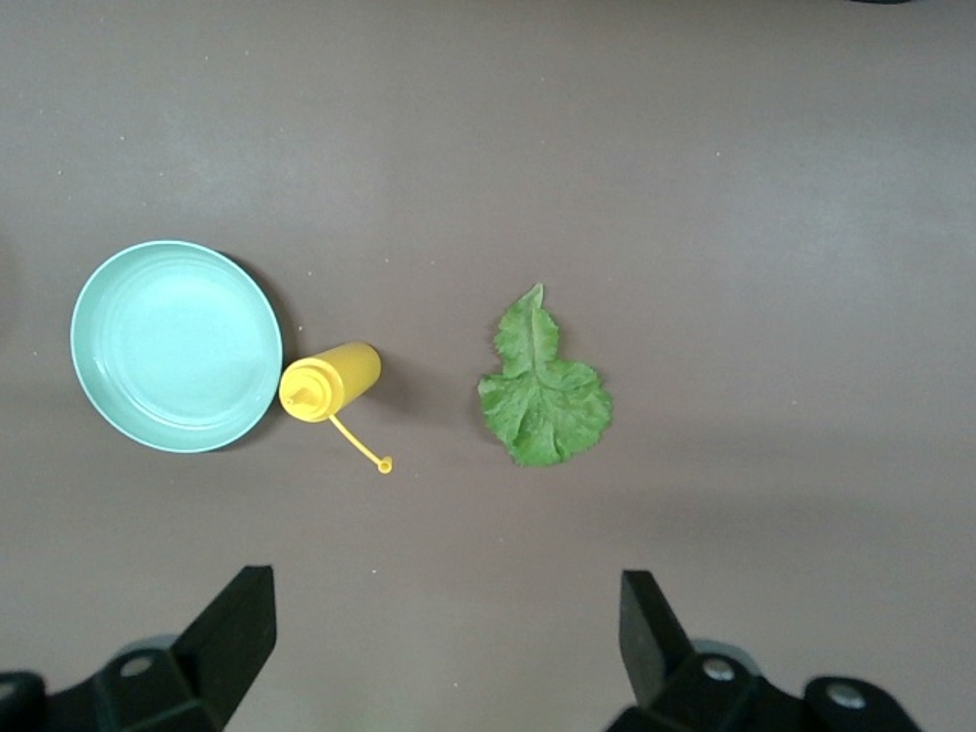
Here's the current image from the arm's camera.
In the camera's frame, with x right, y down, z forward, what is the (x, y, z) position of the yellow squeeze bottle in mm?
Answer:
(-121, 9, 419)
Find x, y, z, in mm, such that the green lettuce leaf is at the fingertip point plus (x, y, z) along the camera axes x right, y down, z forward.
Answer:
(63, -22, 398)
